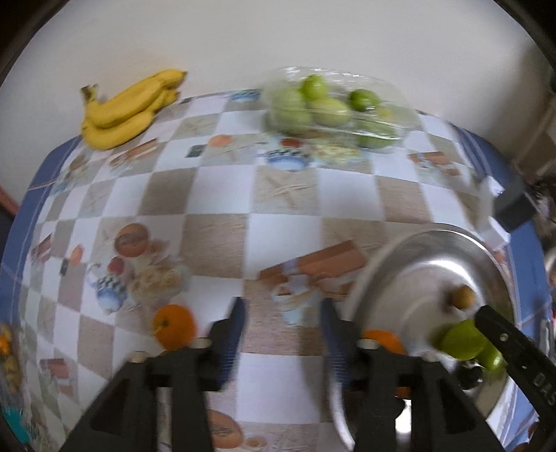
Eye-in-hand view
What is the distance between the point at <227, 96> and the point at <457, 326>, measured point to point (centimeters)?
I'd say 44.3 centimeters.
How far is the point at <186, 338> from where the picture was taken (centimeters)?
Around 13.4 centimeters.
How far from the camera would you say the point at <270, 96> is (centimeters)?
Somewhere near 23.3 centimeters.
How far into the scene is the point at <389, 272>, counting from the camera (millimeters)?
The depth is 163 millimeters.
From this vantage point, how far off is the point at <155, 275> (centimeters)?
17.9 centimeters from the camera.
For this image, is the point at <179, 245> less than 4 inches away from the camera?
No.
